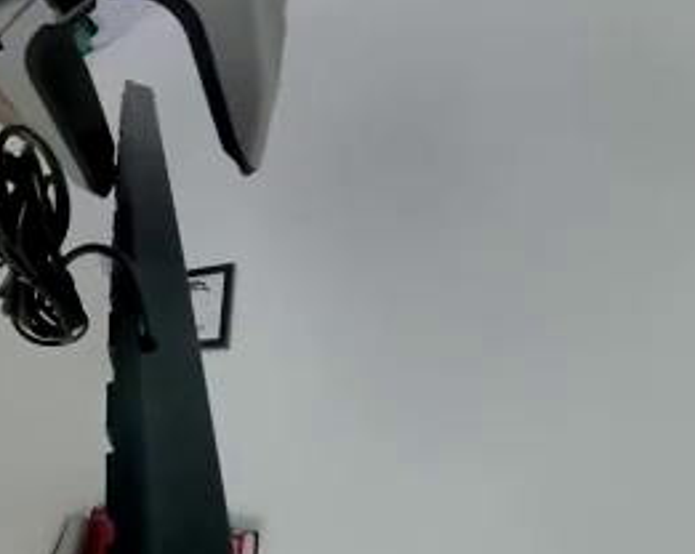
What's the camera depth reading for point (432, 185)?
690 mm or so.

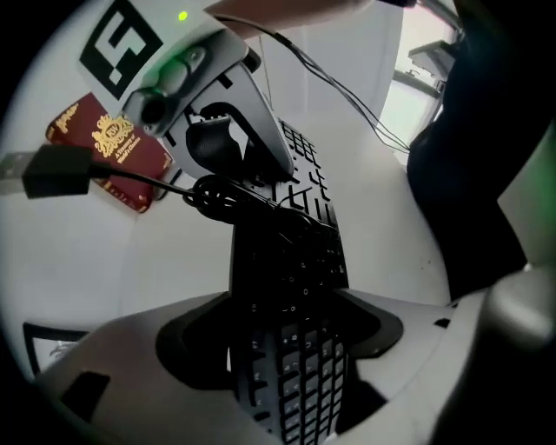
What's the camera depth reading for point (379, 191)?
183 mm or so.

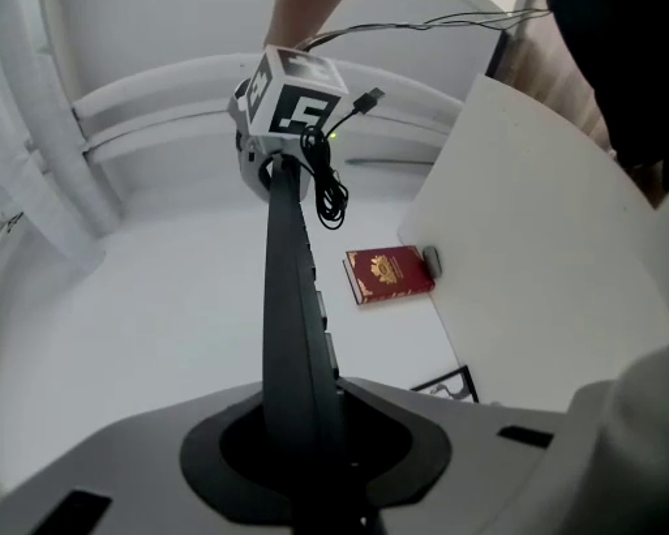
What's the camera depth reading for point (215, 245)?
644 mm or so.

